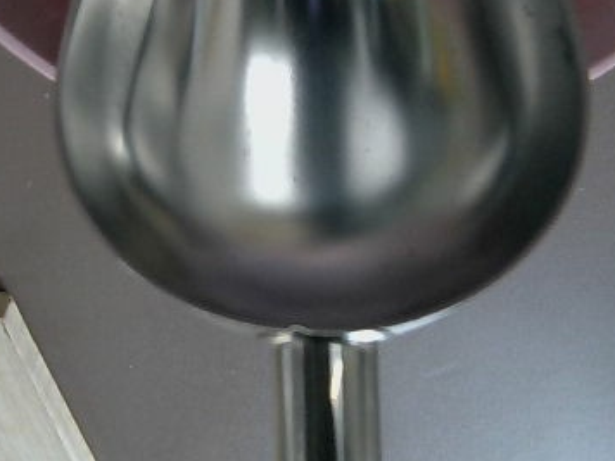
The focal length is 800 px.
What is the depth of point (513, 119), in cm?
13.2
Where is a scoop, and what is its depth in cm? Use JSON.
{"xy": [320, 68], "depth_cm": 12.6}
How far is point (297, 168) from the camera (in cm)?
12.5
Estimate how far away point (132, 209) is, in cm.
13.2
